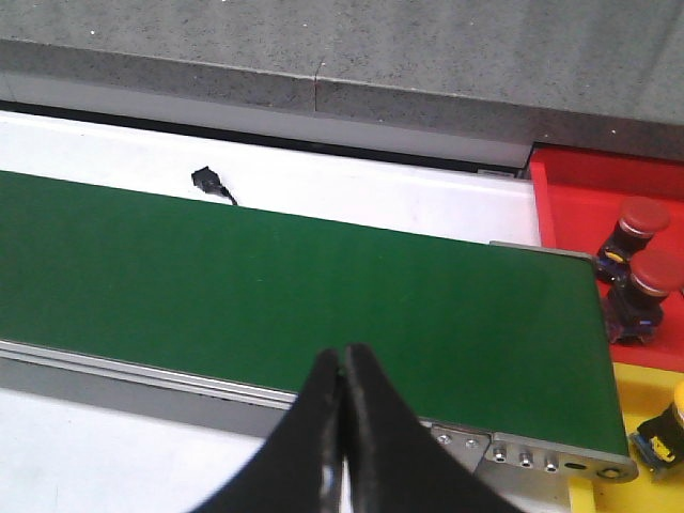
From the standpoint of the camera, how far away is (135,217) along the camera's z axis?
40.4 cm

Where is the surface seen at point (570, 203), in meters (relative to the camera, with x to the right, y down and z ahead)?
(0.232, -0.041, 0.532)

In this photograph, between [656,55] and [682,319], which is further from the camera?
[656,55]

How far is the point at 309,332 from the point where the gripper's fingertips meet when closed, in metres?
0.22

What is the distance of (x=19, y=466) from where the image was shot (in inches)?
13.56

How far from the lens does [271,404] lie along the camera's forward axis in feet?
1.03

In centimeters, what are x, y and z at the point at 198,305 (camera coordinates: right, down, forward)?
(-9.3, 4.1, 35.0)

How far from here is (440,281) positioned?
0.37 m

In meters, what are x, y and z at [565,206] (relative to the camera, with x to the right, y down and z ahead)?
(0.227, -0.037, 0.529)

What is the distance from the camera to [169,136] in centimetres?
59.6

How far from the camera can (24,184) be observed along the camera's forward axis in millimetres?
427

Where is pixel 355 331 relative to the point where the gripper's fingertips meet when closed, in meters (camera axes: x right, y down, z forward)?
(0.008, 0.025, 0.223)

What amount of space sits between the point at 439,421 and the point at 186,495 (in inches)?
6.62

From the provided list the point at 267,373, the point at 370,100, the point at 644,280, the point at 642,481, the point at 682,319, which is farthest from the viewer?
the point at 370,100

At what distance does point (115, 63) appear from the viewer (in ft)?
1.77

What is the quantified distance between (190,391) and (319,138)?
33.2 cm

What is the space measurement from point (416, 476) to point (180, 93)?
550 millimetres

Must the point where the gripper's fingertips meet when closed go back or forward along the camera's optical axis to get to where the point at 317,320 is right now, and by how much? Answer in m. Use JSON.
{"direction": "forward", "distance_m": 0.228}

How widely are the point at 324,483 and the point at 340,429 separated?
19 millimetres

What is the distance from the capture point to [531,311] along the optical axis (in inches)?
13.99

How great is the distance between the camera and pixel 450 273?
375mm

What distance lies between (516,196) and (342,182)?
0.18 m

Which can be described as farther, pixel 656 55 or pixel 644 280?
pixel 656 55

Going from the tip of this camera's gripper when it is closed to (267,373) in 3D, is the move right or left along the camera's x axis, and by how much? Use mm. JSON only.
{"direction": "left", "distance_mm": 46}

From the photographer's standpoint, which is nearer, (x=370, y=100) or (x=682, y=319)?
(x=682, y=319)

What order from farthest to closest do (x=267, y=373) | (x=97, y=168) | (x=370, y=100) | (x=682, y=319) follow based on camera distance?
(x=97, y=168) > (x=370, y=100) > (x=682, y=319) > (x=267, y=373)

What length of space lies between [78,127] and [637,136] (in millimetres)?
582
